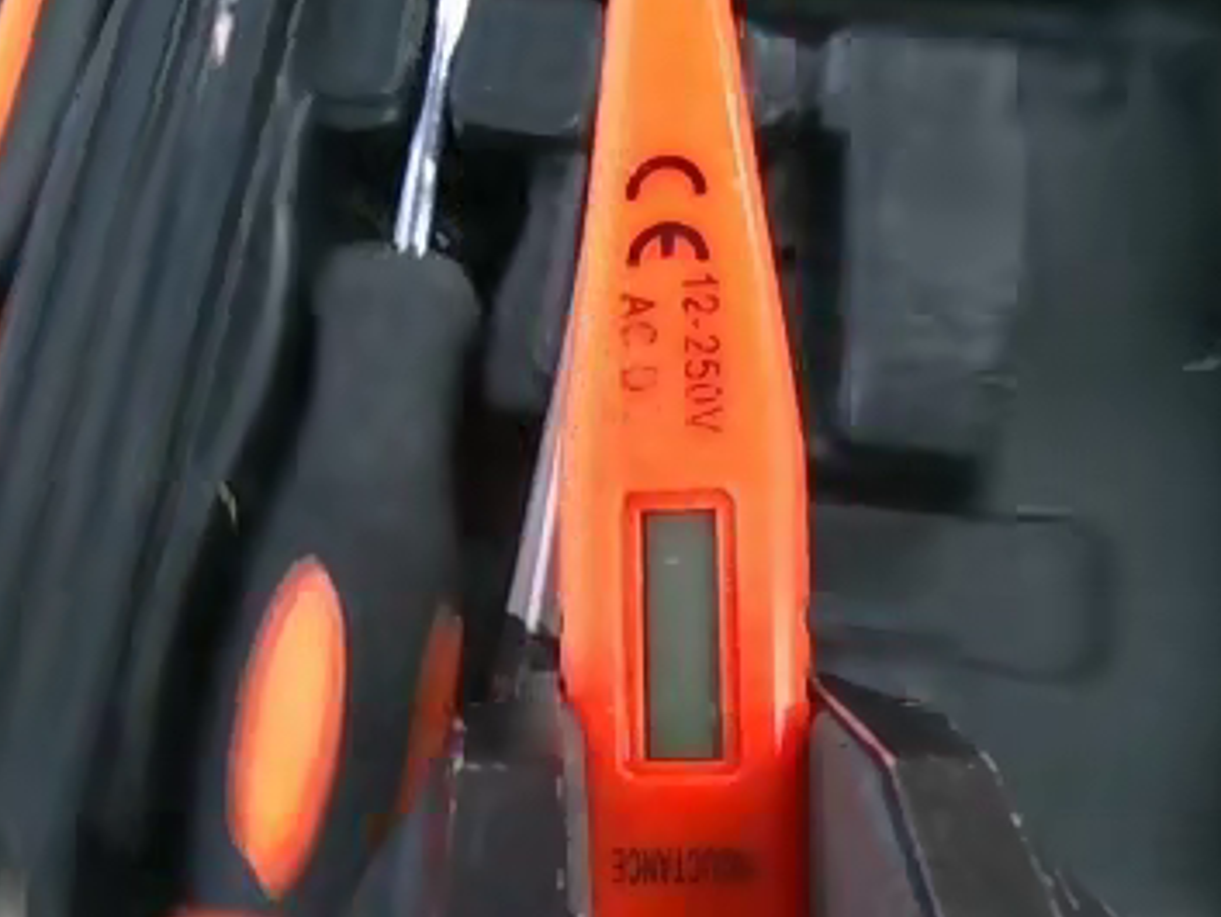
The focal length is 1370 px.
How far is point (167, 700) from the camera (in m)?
0.128
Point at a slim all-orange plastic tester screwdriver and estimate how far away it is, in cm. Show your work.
Position in the image: (669, 479)
Endpoints: (554, 566), (806, 559)
Size in the image = √((806 − 554)² + (566 − 559)²) = 252 px
Real size ≈ 1.8 cm
Distance = focal length × real size / size in the image = 1370 × 1.8 / 252 = 9.8 cm
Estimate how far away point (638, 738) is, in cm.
9.2
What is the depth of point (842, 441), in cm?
13.9
